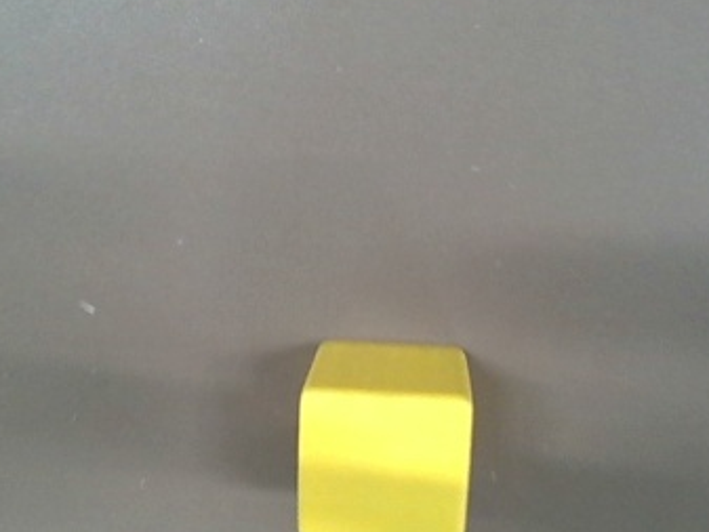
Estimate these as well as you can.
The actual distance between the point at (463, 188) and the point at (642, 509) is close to 12.7 centimetres.
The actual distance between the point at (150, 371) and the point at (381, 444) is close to 9.7 centimetres.
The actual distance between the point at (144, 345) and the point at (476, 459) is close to 12.3 centimetres.
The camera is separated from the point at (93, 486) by 29.8 centimetres.
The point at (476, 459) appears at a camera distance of 28.4 centimetres.
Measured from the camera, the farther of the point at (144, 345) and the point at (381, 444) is the point at (144, 345).
